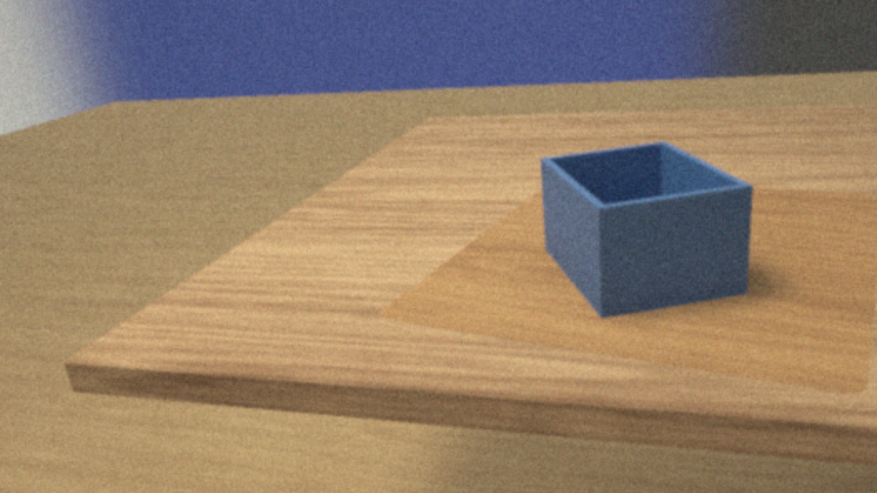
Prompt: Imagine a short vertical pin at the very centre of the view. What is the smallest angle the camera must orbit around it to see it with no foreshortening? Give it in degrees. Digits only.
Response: 21

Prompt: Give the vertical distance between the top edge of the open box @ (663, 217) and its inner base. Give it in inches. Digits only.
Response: 3.3

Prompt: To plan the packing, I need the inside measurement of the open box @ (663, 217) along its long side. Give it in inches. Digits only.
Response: 5.7

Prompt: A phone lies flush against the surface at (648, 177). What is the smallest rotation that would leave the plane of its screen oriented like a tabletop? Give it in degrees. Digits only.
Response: 90

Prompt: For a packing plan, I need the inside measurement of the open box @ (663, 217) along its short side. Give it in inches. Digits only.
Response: 4.2

